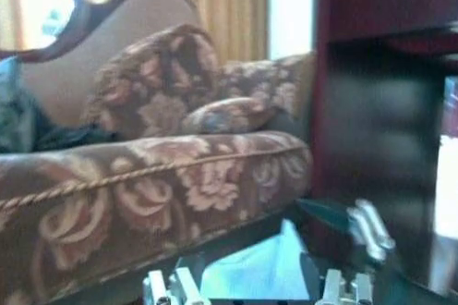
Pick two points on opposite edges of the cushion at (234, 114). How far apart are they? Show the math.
Real size ≈ 38.1 cm
Edges: (187, 117), (274, 113)
Size in the image = √((274 - 187)² + (117 - 113)²) = 87 px
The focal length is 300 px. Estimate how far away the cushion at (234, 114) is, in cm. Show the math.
Depth = focal length · real size / size in the image = 300 · 38.1 / 87 = 131.4 cm
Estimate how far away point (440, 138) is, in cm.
137.6
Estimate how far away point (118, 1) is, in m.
1.642
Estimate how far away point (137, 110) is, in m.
1.327
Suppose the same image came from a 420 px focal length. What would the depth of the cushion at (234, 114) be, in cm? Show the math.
Depth = focal length · real size / size in the image = 420 · 38.1 / 87 = 183.9 cm
